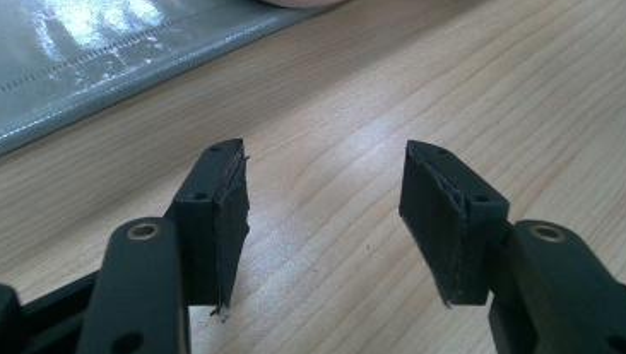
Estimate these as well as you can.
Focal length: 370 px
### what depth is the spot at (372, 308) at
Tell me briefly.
I'd estimate 13.3 centimetres.

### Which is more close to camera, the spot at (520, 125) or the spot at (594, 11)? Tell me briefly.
That's the spot at (520, 125).

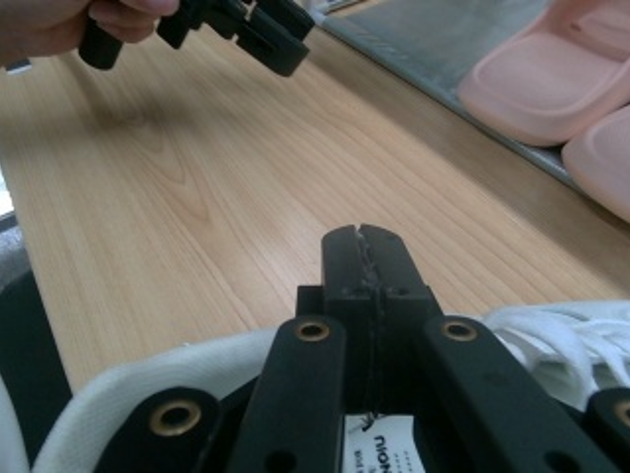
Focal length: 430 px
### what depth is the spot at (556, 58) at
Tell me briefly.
I'd estimate 30.2 centimetres.

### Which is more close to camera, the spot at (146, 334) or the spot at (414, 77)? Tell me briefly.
That's the spot at (146, 334).

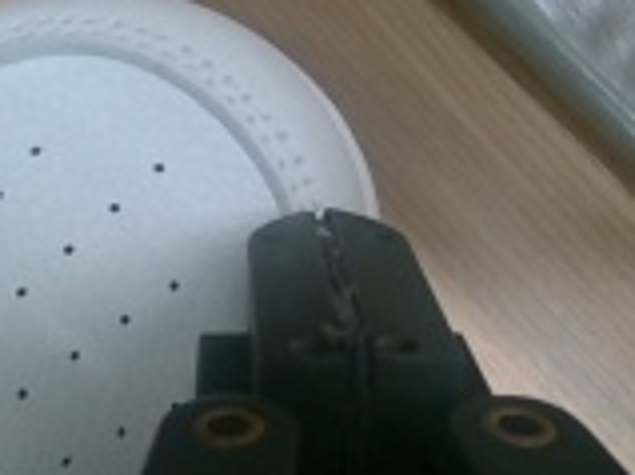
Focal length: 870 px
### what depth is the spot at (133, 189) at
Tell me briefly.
I'd estimate 14.2 centimetres.

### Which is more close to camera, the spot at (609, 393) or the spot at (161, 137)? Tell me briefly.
That's the spot at (161, 137).

